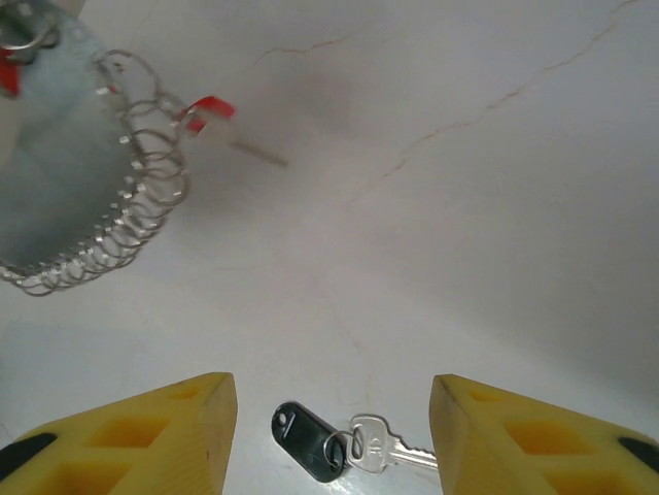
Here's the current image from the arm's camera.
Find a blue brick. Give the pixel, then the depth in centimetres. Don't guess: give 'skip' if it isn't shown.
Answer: skip
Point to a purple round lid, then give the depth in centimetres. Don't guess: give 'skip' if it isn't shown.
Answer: skip
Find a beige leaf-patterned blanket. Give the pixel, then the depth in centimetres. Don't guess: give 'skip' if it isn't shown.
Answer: skip
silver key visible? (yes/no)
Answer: yes
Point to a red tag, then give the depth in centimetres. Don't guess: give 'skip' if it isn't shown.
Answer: (209,105), 32.5 cm
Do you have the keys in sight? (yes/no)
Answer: yes
